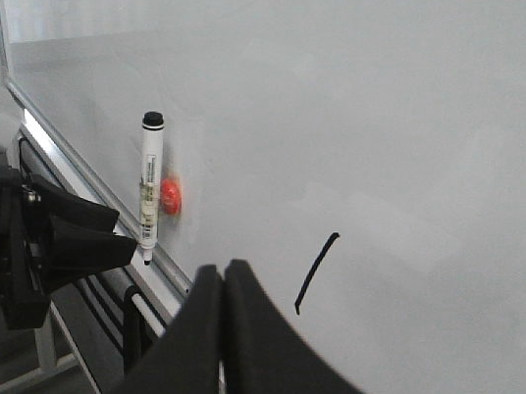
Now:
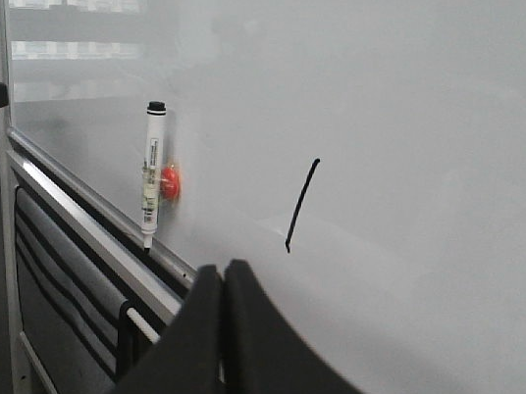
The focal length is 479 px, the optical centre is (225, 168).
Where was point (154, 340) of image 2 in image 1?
[157, 332]
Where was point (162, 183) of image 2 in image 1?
[161, 200]
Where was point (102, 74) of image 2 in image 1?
[96, 54]
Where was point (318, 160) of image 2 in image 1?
[337, 234]
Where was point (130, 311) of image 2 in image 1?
[135, 296]
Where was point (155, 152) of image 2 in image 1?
[153, 169]
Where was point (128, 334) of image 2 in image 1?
[134, 315]
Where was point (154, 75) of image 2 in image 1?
[151, 74]
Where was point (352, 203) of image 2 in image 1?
[375, 295]
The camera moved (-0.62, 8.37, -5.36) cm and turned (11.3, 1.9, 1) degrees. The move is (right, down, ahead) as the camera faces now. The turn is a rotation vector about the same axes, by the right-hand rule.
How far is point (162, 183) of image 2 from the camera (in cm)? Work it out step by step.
In image 1: (161, 200)
Lens distortion: small
Corrected for the turn = (161, 200) rotated by (-11.3, -1.9, -1) degrees = (144, 299)
Parallax in y = 299 − 183 = 116 px
Pixels from centre = 299 − 168 = 131 px
Depth = (focal length × move down − pixels from centre × move ahead) ÷ parallax = (479 × 8.37 − 131 × (-5.36)) ÷ 116 = (4009.23 − (-702.16)) ÷ 116 = 4711.39 ÷ 116 = 40.6 cm
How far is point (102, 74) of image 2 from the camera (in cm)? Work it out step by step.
In image 1: (96, 54)
Lens distortion: small
Corrected for the turn = (96, 54) rotated by (-11.3, -1.9, -1) degrees = (81, 152)
Parallax in y = 152 − 74 = 78 px
Pixels from centre = 152 − 168 = -16 px
Depth = (focal length × move down − pixels from centre × move ahead) ÷ parallax = (479 × 8.37 − (-16) × (-5.36)) ÷ 78 = (4009.23 − 85.76) ÷ 78 = 3923.47 ÷ 78 = 50.3 cm
